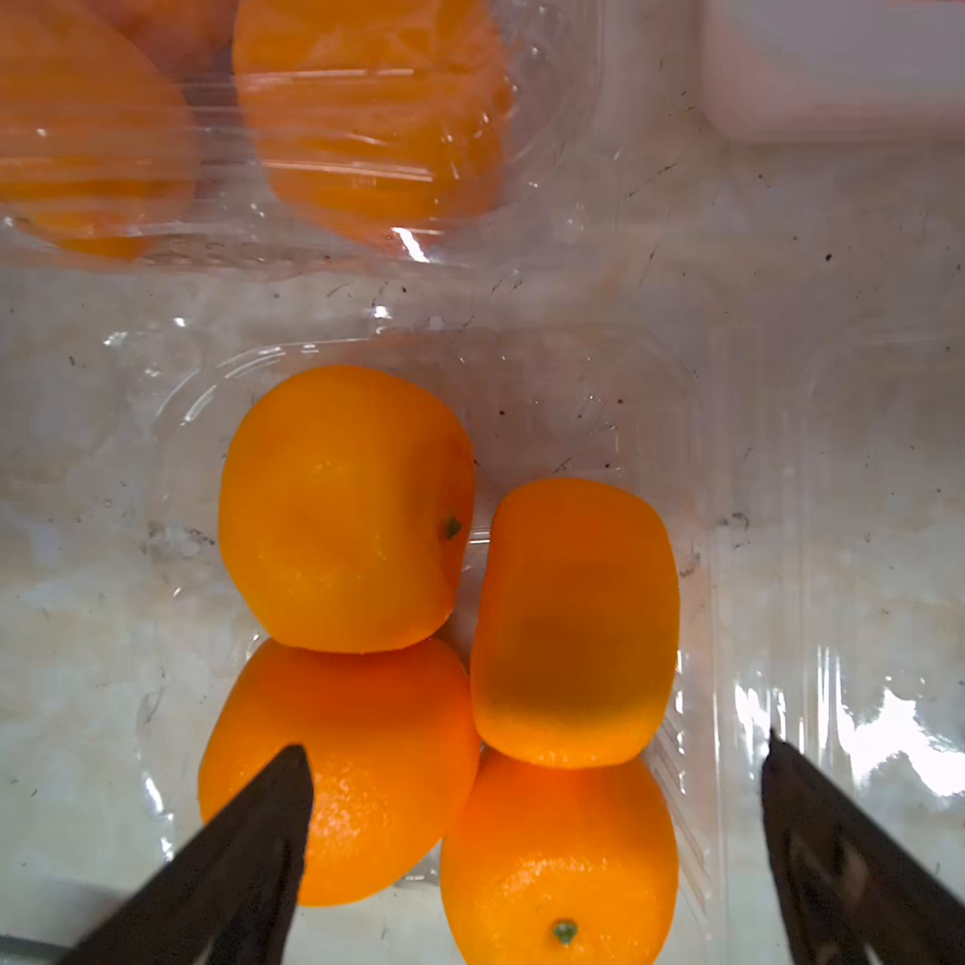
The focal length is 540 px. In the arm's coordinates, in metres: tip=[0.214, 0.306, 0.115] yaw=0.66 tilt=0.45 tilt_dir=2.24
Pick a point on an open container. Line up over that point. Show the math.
Open container: at (547, 393)
Spot straight below the gripper: (532, 694)
Gap right in the image ≈ 0.005 m
Gap up in the image ≈ 0.077 m
Image right, in the arm's axes = (cos(yaw), sin(yaw)) = (cos(0.66), sin(0.66)) = (0.790, 0.613)
Image up, in the arm's axes = (-sin(yaw), cos(yaw)) = (-0.613, 0.790)
Move = gap right × image right + gap up × image up = 0.005 × (0.790, 0.613) + 0.077 × (-0.613, 0.790) = (-0.043, 0.064) m
Target = tip + move = (0.214, 0.306) + (-0.043, 0.064) = (0.171, 0.370) m
Distance to move = √((-0.043)² + 0.064²) = 0.077 m
Lined up before moving (within 0.02 m)? 0.077 ≥ 0.02, so no
